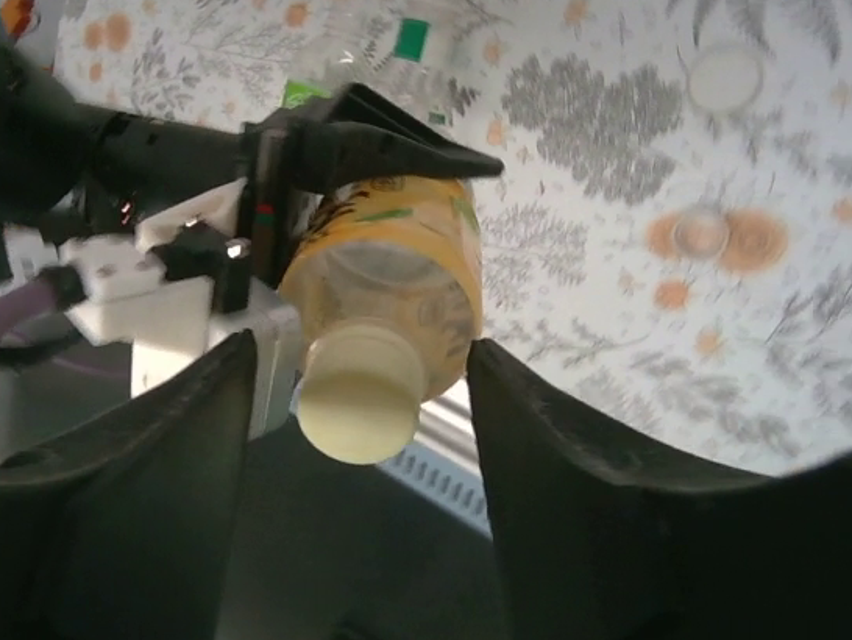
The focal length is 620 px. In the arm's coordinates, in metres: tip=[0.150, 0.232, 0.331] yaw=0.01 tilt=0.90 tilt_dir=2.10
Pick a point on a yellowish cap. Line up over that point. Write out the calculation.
Yellowish cap: at (358, 392)
Going straight down, the gripper lands at: (359, 346)
Error right in the image ≈ 0.004 m
Error up in the image ≈ -0.009 m
Image right, in the arm's axes = (cos(yaw), sin(yaw)) = (cos(0.01), sin(0.01)) = (1.000, 0.010)
Image up, in the arm's axes = (-sin(yaw), cos(yaw)) = (-0.010, 1.000)
Move = error right * image right + error up * image up = 0.004 * (1.000, 0.010) + (-0.009) * (-0.010, 1.000) = (0.004, -0.009) m
Goal = tip + move = (0.150, 0.232) + (0.004, -0.009) = (0.154, 0.223) m
Distance to move = sqrt(0.004^2 + (-0.009)^2) = 0.010 m
Lined up before moving (within 0.02 m)? 0.010 < 0.02, so yes
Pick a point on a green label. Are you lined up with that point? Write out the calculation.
Green label: at (403, 44)
Going straight down, the gripper lands at: (359, 346)
Error right in the image ≈ -0.135 m, after correcting for the viewing angle (in raw pixels, the point is right of the landing spot)
Error up in the image ≈ 0.141 m
Image right, in the arm's axes = (cos(yaw), sin(yaw)) = (cos(0.01), sin(0.01)) = (1.000, 0.010)
Image up, in the arm's axes = (-sin(yaw), cos(yaw)) = (-0.010, 1.000)
Move = error right * image right + error up * image up = -0.135 * (1.000, 0.010) + 0.141 * (-0.010, 1.000) = (-0.136, 0.140) m
Goal = tip + move = (0.150, 0.232) + (-0.136, 0.140) = (0.014, 0.372) m
Distance to move = sqrt((-0.136)^2 + 0.140^2) = 0.195 m
Lined up (within 0.02 m)? 0.195 >= 0.02, so no
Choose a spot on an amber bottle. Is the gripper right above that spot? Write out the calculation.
Amber bottle: at (387, 263)
Going straight down, the gripper lands at: (359, 346)
Error right in the image ≈ -0.006 m, after correcting for the viewing angle (in raw pixels, the point is right of the landing spot)
Error up in the image ≈ 0.018 m
Image right, in the arm's axes = (cos(yaw), sin(yaw)) = (cos(0.01), sin(0.01)) = (1.000, 0.010)
Image up, in the arm's axes = (-sin(yaw), cos(yaw)) = (-0.010, 1.000)
Move = error right * image right + error up * image up = -0.006 * (1.000, 0.010) + 0.018 * (-0.010, 1.000) = (-0.006, 0.018) m
Goal = tip + move = (0.150, 0.232) + (-0.006, 0.018) = (0.144, 0.250) m
Distance to move = sqrt((-0.006)^2 + 0.018^2) = 0.019 m
Lined up (within 0.02 m)? 0.019 < 0.02, so yes
